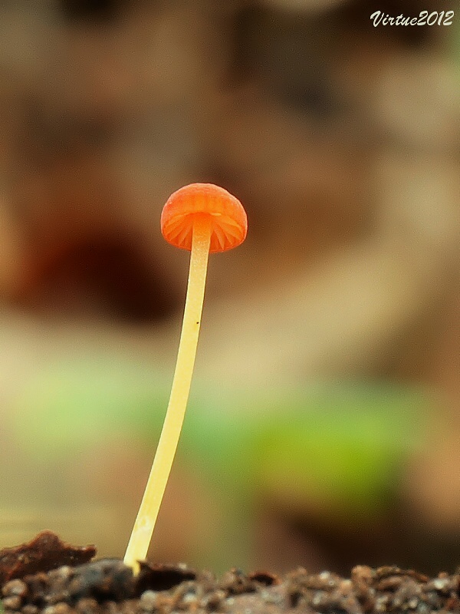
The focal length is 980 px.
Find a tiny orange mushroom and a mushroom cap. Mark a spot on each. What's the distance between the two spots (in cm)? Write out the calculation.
Tiny orange mushroom: at (198, 236), depth ~ 8.0 cm
Mushroom cap: at (200, 206), depth ~ 7.7 cm
Difference across the image ~ 0.2 cm
Depth difference = 8.0 - 7.7 = 0.3 cm
Distance = sqrt(difference across the image**2 + depth difference**2) = sqrt(0.2**2 + 0.3**2) = 0.4 cm
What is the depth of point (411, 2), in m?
0.114
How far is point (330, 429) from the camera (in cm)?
12.0
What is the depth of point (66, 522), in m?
0.118
